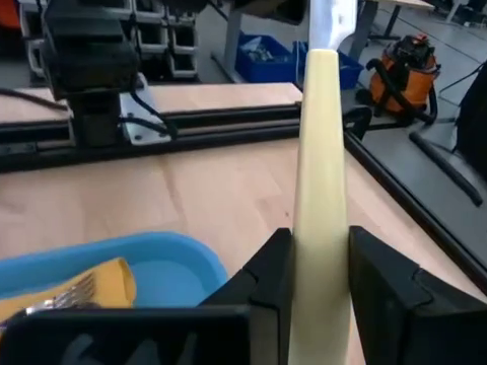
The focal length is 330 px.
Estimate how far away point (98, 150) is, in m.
0.39
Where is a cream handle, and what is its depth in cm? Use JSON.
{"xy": [321, 173], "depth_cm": 10.8}
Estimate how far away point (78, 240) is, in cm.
31.8
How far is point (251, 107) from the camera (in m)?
0.54
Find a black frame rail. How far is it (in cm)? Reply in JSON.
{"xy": [212, 116], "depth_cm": 50.2}
